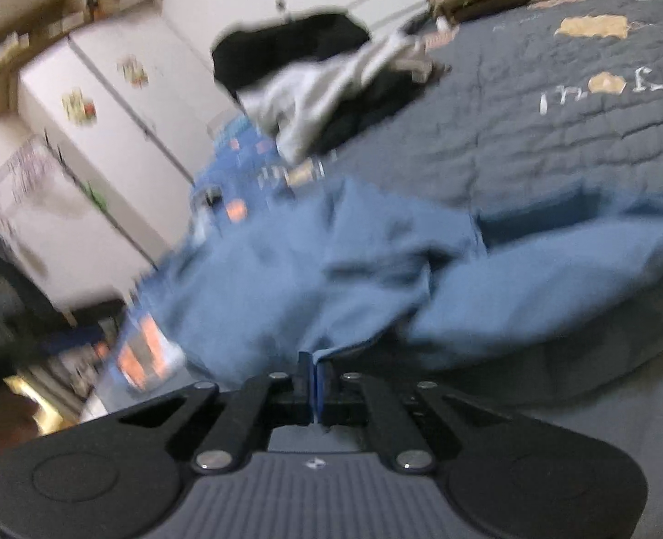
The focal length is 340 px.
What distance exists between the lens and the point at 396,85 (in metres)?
0.570

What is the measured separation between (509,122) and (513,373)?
0.327m

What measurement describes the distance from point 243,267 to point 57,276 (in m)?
2.163

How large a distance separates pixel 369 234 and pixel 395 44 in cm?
61.0

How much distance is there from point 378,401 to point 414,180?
33.8 cm

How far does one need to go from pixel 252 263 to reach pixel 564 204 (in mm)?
221

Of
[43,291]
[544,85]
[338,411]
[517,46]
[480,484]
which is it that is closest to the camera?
[480,484]

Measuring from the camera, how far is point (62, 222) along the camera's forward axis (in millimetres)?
1699

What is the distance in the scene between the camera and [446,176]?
0.351 metres

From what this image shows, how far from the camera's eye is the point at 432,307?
0.170m

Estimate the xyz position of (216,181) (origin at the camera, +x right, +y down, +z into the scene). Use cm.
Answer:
(-34.9, -27.1, 99.0)

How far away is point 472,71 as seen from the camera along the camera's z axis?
0.564 m

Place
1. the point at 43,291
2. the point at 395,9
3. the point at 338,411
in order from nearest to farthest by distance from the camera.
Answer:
the point at 338,411
the point at 395,9
the point at 43,291

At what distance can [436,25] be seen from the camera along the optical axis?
1.114 m

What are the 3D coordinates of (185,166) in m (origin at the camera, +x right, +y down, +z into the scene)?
(-0.903, -0.651, 1.941)

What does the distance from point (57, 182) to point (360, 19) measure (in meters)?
2.083

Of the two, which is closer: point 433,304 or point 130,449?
point 130,449

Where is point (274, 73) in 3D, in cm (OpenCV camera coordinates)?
(-12.2, -44.1, 67.4)

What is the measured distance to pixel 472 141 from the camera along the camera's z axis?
0.372m

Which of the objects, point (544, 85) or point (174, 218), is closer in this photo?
point (544, 85)

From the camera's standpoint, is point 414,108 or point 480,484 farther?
point 414,108

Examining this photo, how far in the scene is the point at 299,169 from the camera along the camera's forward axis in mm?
669

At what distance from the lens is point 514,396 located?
15.8 cm
